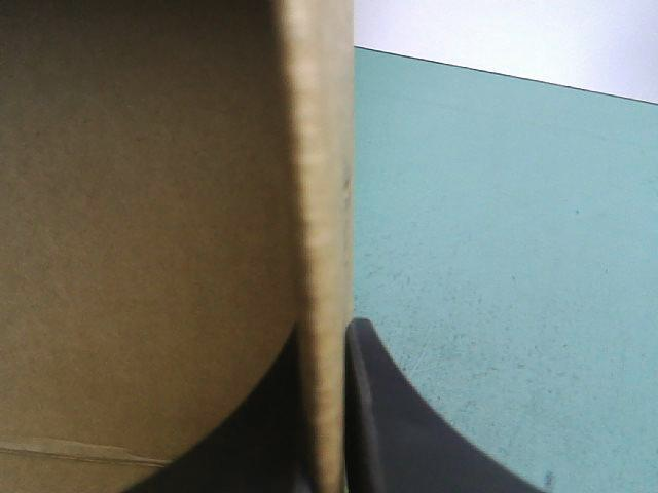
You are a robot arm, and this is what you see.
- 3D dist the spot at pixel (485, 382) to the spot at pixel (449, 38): 13.6 inches
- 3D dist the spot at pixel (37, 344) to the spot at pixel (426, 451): 6.6 inches
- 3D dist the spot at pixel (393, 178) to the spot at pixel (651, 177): 9.1 inches
